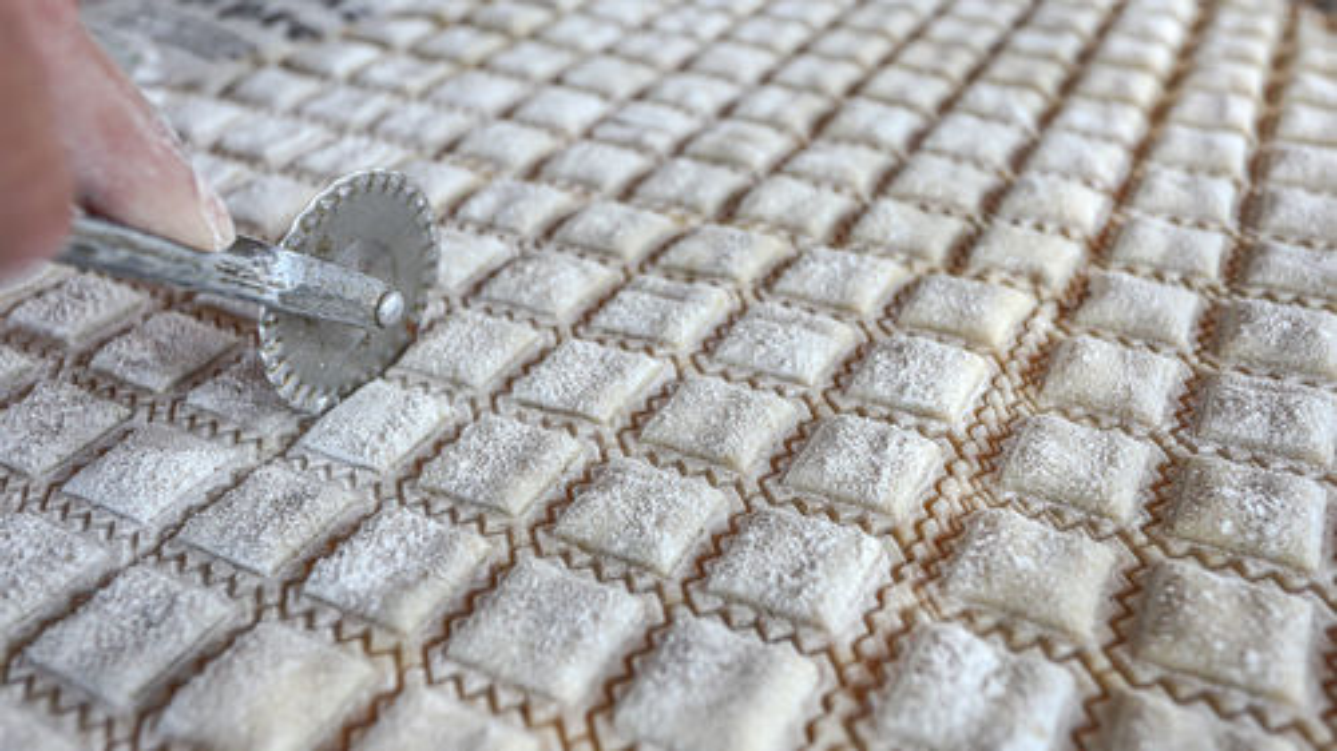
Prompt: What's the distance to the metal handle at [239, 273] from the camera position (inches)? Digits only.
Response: 8.9

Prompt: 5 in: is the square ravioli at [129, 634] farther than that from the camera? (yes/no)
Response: yes

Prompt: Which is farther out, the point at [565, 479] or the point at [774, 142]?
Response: point at [774, 142]

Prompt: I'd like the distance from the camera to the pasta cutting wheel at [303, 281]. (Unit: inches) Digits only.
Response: 9.2

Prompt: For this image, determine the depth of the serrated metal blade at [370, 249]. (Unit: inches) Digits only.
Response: 9.9

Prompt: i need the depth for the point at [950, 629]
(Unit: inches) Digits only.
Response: 8.6

